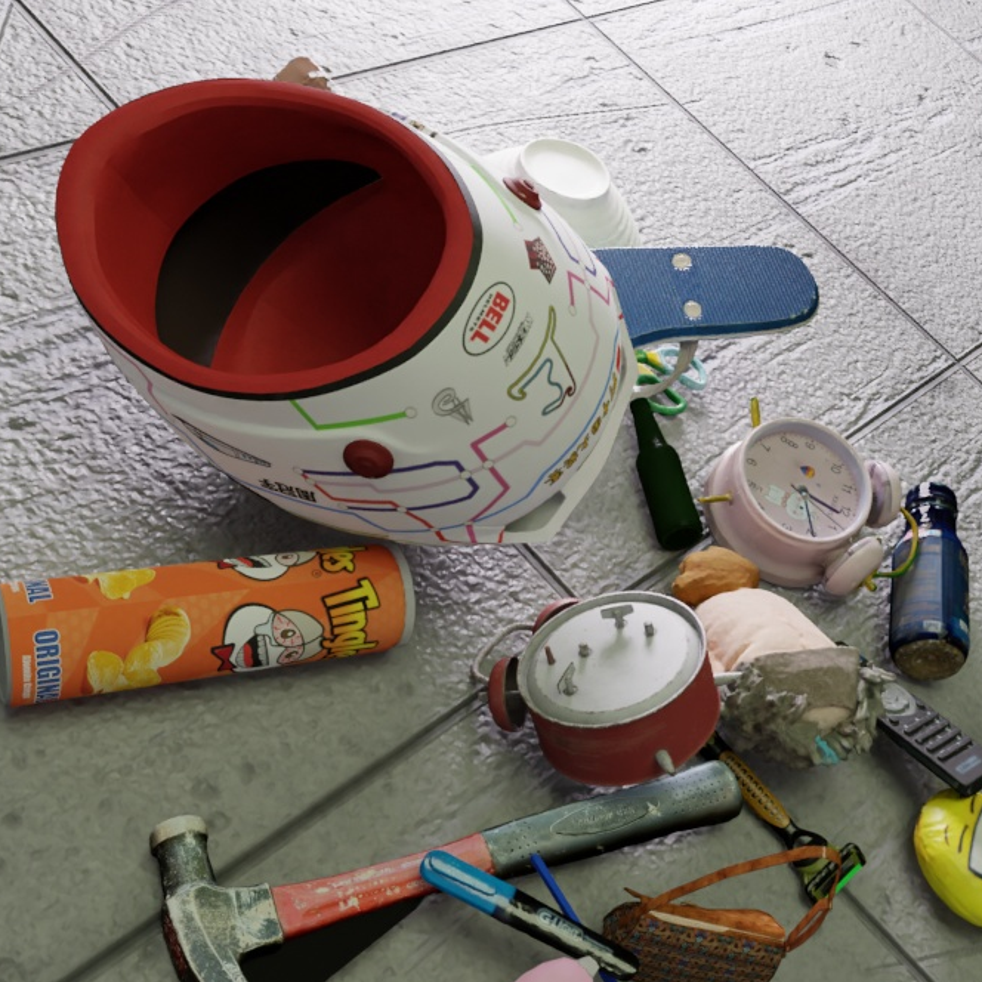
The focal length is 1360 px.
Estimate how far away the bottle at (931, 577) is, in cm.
98.6
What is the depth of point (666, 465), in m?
0.948
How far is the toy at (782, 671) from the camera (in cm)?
86.0
